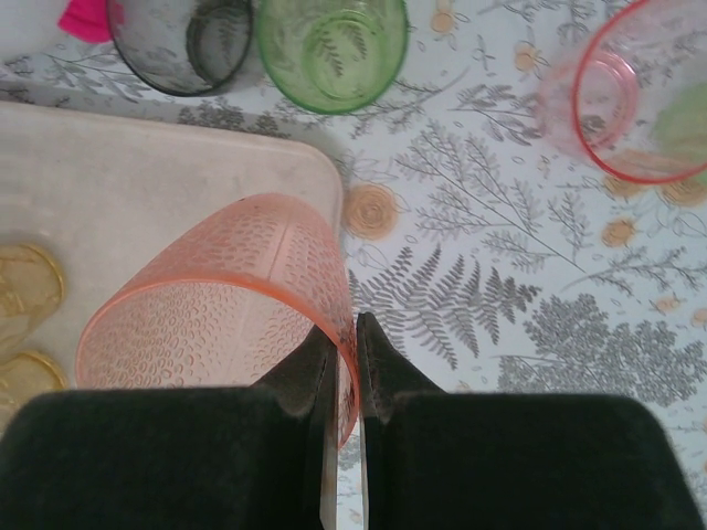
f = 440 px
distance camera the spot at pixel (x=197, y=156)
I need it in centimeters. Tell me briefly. The spot at pixel (x=197, y=156) has a depth from the camera of 30.2 cm.
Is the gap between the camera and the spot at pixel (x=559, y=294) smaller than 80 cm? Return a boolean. true
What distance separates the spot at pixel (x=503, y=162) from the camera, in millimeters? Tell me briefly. Looking through the camera, the spot at pixel (x=503, y=162) is about 294 mm away.
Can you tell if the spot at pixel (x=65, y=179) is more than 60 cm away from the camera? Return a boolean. false
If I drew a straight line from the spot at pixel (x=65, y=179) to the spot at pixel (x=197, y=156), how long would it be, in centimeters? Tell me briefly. The distance from the spot at pixel (x=65, y=179) to the spot at pixel (x=197, y=156) is 10.1 cm.
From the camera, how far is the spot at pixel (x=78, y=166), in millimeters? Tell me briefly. The spot at pixel (x=78, y=166) lies at roughly 309 mm from the camera.
